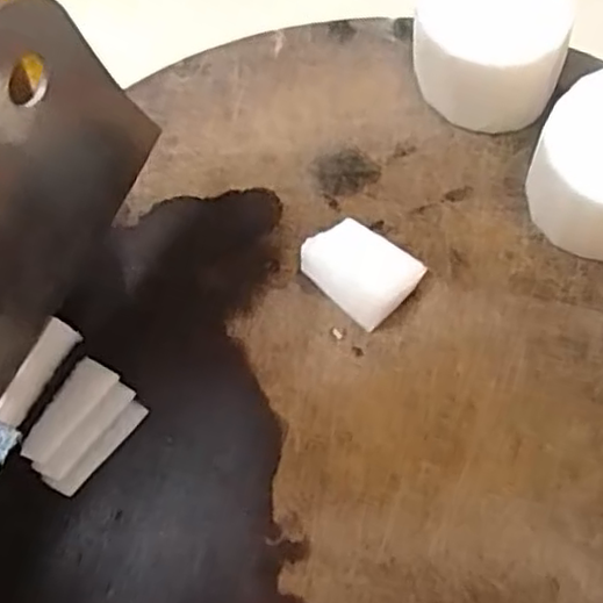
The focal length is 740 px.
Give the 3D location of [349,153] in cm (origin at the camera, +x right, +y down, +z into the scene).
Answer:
(1.8, -5.1, 25.9)

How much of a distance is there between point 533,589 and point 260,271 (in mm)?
127

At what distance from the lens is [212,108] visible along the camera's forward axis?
27.1 centimetres

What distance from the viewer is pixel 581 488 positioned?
20.8 centimetres

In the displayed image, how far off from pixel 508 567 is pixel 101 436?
0.122 meters

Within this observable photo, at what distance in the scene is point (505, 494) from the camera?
0.210 meters

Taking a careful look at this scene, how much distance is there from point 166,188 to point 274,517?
0.116 m

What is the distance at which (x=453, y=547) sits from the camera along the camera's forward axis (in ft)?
0.670

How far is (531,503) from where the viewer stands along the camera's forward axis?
0.682ft

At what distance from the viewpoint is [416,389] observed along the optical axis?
223mm

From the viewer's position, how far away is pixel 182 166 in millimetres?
261

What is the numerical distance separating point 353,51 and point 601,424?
16.1 centimetres

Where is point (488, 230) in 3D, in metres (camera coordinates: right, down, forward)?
(0.063, -0.024, 0.242)

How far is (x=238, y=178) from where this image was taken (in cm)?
25.7

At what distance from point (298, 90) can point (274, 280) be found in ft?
0.247

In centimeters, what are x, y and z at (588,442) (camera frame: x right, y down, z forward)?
(8.6, 4.2, 21.3)

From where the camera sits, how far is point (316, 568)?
205 mm
